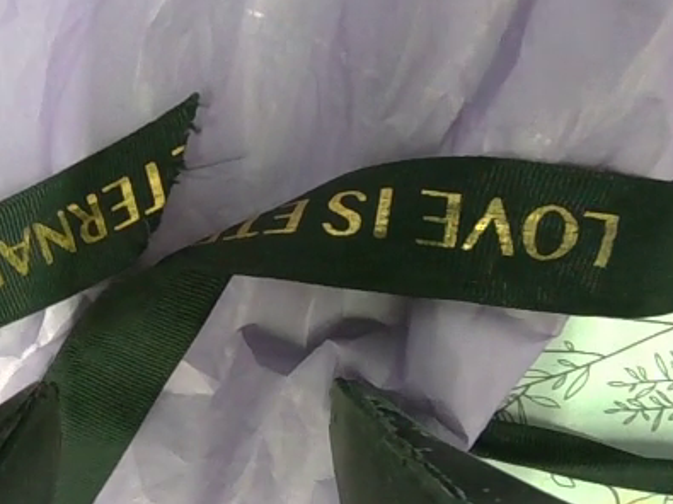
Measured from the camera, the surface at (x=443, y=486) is 4 inches away.
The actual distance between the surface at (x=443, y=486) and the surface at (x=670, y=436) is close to 4 inches.
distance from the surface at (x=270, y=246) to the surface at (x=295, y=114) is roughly 1 inch
